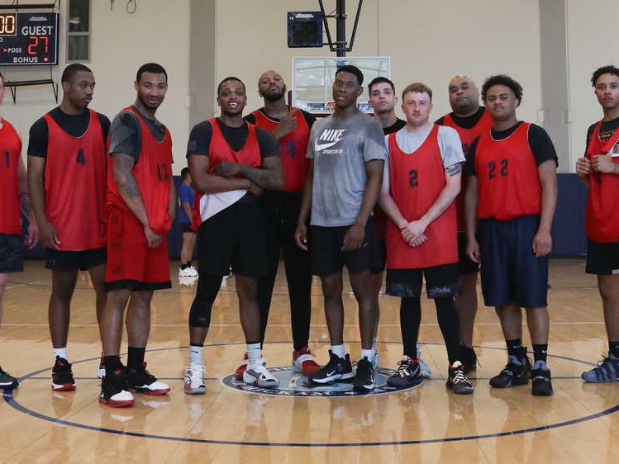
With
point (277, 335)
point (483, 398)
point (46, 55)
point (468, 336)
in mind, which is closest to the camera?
point (483, 398)

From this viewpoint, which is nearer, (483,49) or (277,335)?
(277,335)

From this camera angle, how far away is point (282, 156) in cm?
463

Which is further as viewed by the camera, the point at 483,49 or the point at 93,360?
the point at 483,49

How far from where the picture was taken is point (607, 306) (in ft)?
14.4

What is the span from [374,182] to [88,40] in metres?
12.8

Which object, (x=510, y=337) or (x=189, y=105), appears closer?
(x=510, y=337)

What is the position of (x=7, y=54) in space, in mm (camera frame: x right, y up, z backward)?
(-6250, 3679, -14797)

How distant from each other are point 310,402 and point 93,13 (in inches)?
529

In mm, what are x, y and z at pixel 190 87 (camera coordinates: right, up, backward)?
(-2523, 3056, -15260)

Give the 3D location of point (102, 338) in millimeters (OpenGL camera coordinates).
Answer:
(-1127, -584, -3950)

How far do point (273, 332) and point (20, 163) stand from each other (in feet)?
9.29

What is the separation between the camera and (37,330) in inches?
253

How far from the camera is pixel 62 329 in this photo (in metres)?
4.22

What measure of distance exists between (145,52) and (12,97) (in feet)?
9.76

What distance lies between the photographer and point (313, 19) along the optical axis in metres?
11.7

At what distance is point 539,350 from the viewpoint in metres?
4.13

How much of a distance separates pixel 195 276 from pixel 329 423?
8695 millimetres

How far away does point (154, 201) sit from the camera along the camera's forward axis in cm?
404

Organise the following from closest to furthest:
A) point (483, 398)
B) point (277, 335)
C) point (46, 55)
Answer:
point (483, 398), point (277, 335), point (46, 55)

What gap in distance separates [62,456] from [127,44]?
13583 mm

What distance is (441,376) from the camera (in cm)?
452

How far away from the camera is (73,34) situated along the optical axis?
1525 centimetres
